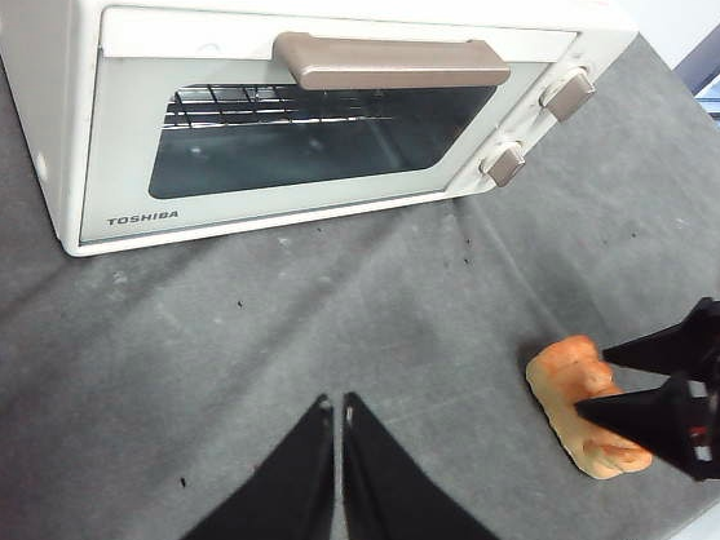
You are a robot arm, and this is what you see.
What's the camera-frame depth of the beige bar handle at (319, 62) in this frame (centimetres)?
Roughly 25.4 cm.
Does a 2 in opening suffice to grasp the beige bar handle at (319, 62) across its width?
Yes.
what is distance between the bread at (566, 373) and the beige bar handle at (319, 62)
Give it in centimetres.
Roughly 30.2 cm.
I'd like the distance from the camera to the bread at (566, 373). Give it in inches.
Roughly 17.1 in.
